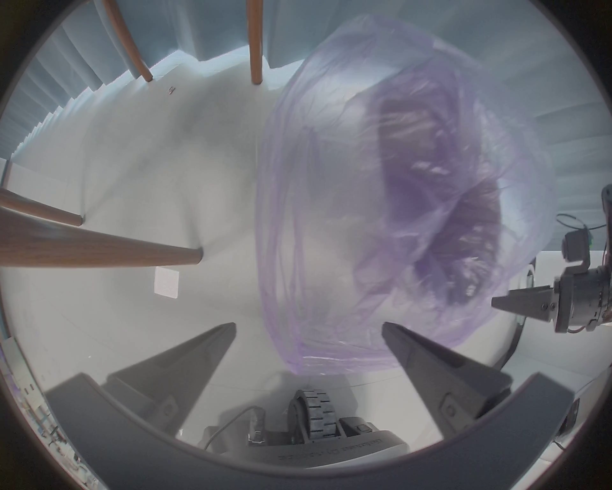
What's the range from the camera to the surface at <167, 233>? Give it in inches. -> approx. 10.5 inches
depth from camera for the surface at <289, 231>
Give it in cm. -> approx. 31.0 centimetres
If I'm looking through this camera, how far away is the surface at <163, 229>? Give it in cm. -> approx. 26.4 centimetres
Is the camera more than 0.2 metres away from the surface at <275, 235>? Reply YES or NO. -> YES
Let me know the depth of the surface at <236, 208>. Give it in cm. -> approx. 29.3 centimetres
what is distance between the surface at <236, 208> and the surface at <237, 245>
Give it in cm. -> approx. 7.1 centimetres
